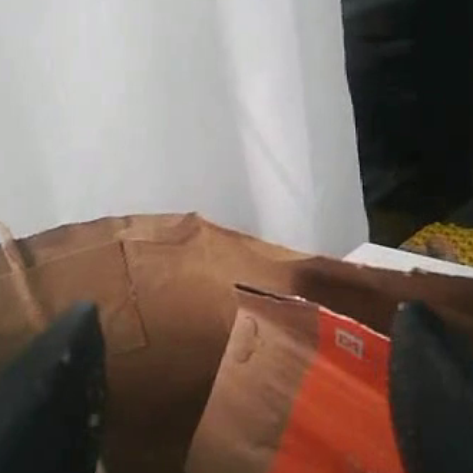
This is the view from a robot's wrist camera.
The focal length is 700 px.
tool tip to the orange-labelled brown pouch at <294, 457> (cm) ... 12.1
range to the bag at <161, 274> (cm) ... 27.3
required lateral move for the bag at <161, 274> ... left
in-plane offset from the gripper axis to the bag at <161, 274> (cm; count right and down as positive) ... [-3.2, 6.4]
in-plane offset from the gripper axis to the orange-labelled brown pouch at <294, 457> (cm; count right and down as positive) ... [1.6, 9.3]
